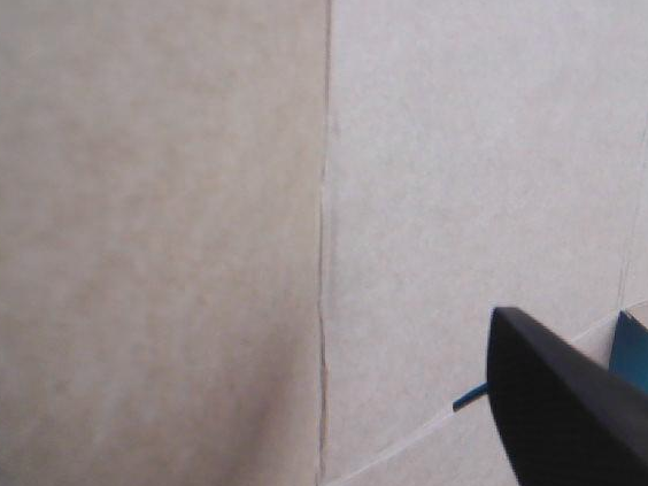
Q: Could you estimate how far the board at (x=195, y=189) is from the camera? A rough figure will do. Tell me briefly.
A: The distance between the lens and the board at (x=195, y=189) is 0.12 m.
Q: Could you estimate how far the point at (x=616, y=222) is from the camera? A rough figure will do. Tell me briefly.
A: The distance between the lens and the point at (x=616, y=222) is 0.26 m.
Q: Could you estimate how far the point at (x=316, y=30) is from the camera? A rough figure will do. Tell me briefly.
A: The distance between the lens and the point at (x=316, y=30) is 0.13 m.
Q: Could you estimate how far the point at (x=563, y=169) is from the camera? A rough figure will do. Tell me briefly.
A: The distance between the lens and the point at (x=563, y=169) is 0.21 m.
Q: Could you estimate how far the point at (x=554, y=295) is from the camera? A rough figure will do. Tell me briefly.
A: The distance between the lens and the point at (x=554, y=295) is 0.24 m.
